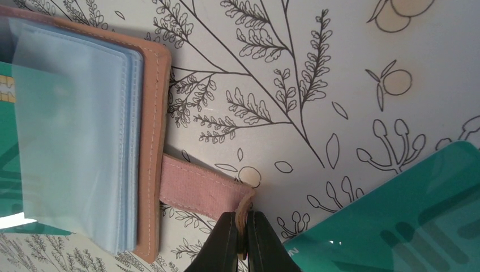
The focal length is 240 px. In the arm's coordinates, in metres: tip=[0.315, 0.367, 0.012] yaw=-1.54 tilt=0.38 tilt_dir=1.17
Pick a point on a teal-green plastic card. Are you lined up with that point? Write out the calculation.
Teal-green plastic card: pixel (405, 229)
Going straight down, the gripper lands at: (245, 224)
Gap right in the image ~ 0.052 m
Gap up in the image ~ 0.009 m (as if seen from straight overhead; perspective puts the point's pixel below the landing spot)
Image right, in the arm's axes = (cos(yaw), sin(yaw)) = (cos(-1.54), sin(-1.54)) = (0.031, -1.000)
Image up, in the arm's axes = (-sin(yaw), cos(yaw)) = (1.000, 0.031)
Move = gap right * image right + gap up * image up = 0.052 * (0.031, -1.000) + 0.009 * (1.000, 0.031) = (0.011, -0.052) m
Target = tip + move = (0.315, 0.367) + (0.011, -0.052) = (0.326, 0.315) m
Distance to move = sqrt(0.011**2 + (-0.052)**2) = 0.053 m
Lined up (within 0.02 m)? 0.053 >= 0.02, so no
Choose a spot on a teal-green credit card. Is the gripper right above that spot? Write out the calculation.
Teal-green credit card: pixel (14, 220)
Going straight down, the gripper lands at: (245, 224)
Gap right in the image ~ -0.136 m
Gap up in the image ~ -0.022 m
Image right, in the arm's axes = (cos(yaw), sin(yaw)) = (cos(-1.54), sin(-1.54)) = (0.031, -1.000)
Image up, in the arm's axes = (-sin(yaw), cos(yaw)) = (1.000, 0.031)
Move = gap right * image right + gap up * image up = -0.136 * (0.031, -1.000) + (-0.022) * (1.000, 0.031) = (-0.026, 0.135) m
Target = tip + move = (0.315, 0.367) + (-0.026, 0.135) = (0.289, 0.502) m
Distance to move = sqrt((-0.026)**2 + 0.135**2) = 0.137 m
Lined up (within 0.02 m)? 0.137 >= 0.02, so no
